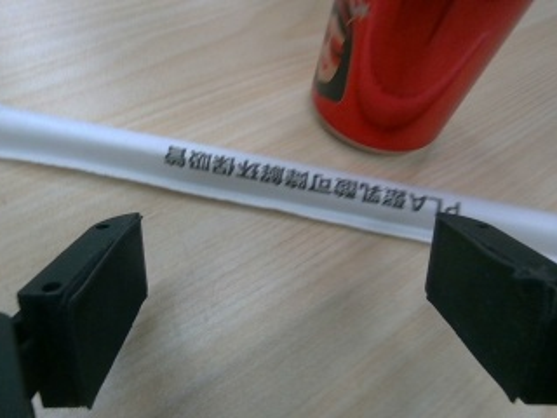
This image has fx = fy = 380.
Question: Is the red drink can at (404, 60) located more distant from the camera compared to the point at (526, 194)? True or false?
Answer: false

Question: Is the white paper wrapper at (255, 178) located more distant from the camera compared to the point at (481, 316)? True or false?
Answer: true

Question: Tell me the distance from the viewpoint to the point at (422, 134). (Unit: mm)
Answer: 146 mm

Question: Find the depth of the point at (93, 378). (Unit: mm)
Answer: 66 mm

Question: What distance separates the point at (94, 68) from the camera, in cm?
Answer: 15.9 cm

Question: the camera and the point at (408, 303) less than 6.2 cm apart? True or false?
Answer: false

